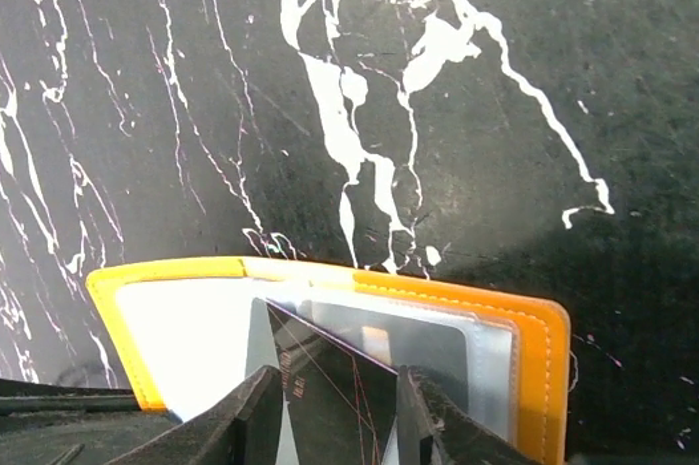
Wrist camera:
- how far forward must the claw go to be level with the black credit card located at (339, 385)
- about 0.8 centimeters
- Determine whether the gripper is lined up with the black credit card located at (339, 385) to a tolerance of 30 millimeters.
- yes
